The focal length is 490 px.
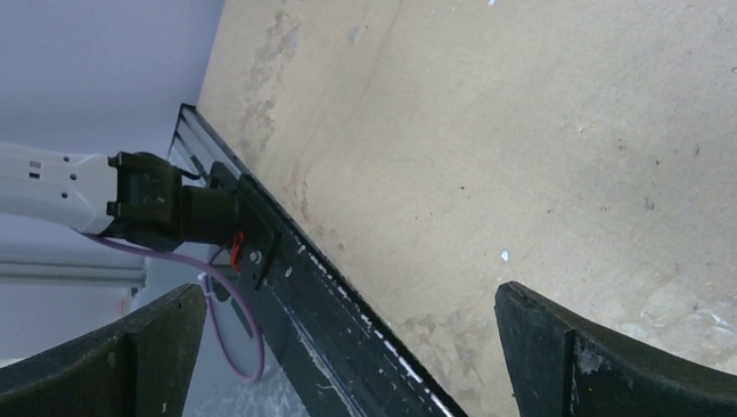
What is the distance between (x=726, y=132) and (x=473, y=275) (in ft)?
0.487

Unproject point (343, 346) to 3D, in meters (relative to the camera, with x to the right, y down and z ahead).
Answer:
(-0.021, 0.113, 0.395)

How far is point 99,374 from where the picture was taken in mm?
85

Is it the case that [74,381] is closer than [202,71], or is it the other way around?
[74,381]

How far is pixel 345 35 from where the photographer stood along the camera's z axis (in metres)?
0.450

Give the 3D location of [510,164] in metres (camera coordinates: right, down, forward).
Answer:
(0.085, -0.026, 0.298)

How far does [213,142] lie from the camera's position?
0.658 metres

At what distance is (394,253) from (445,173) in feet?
0.237

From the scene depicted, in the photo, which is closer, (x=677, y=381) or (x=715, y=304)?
(x=677, y=381)

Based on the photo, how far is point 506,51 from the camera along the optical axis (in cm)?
31.2

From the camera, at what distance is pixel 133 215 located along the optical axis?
0.454 meters

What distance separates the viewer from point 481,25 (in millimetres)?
330

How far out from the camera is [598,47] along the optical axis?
266 mm

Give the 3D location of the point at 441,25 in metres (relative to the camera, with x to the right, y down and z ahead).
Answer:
(0.051, -0.129, 0.358)

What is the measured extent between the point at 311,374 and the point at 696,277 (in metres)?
0.300

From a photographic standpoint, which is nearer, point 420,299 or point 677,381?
point 677,381

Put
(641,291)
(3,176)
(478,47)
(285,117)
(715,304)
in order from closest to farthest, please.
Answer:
(715,304), (641,291), (478,47), (3,176), (285,117)

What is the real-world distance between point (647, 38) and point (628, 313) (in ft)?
0.442

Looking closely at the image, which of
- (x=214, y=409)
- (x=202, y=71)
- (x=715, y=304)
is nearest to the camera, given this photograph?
(x=715, y=304)

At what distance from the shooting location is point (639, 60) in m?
0.249

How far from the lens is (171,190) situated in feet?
1.603

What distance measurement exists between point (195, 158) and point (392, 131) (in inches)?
16.37

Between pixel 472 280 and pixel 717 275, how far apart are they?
0.427ft
